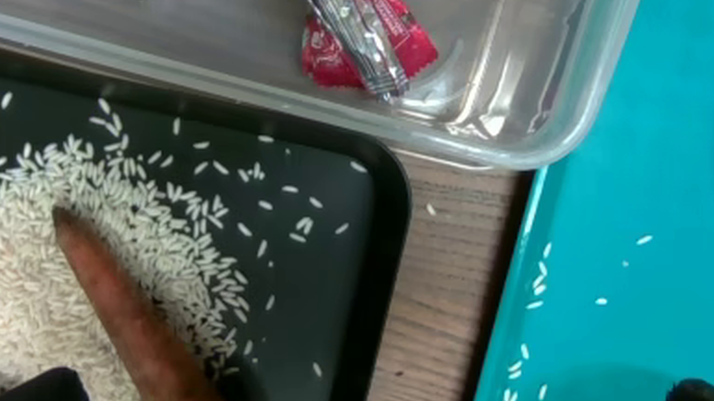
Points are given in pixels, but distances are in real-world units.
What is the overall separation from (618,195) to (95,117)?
21.9cm

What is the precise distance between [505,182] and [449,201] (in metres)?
0.025

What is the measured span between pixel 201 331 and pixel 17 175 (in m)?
0.097

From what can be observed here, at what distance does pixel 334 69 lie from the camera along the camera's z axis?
8.94 inches

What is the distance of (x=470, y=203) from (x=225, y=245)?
10.4 cm

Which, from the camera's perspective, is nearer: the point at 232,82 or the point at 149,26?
the point at 232,82

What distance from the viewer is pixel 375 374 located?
264 millimetres

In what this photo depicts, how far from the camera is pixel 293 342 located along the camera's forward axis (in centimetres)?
25.8

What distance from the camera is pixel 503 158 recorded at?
0.153 m

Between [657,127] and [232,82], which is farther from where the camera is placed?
[657,127]

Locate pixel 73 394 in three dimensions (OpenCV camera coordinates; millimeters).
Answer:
(-43, 30, 94)

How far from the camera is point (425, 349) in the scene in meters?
0.264

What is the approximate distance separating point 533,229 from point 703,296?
0.276ft

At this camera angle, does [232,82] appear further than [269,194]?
No

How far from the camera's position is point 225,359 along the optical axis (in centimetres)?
25.8

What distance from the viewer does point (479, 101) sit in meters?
0.249

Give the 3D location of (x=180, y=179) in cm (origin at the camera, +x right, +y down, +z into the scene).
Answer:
(-7.1, -0.9, 24.8)

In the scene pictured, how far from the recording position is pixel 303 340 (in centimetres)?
25.9

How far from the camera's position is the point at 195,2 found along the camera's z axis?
242 mm

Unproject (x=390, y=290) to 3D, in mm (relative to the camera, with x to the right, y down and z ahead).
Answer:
(14, 37, 251)

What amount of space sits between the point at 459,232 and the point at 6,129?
189mm
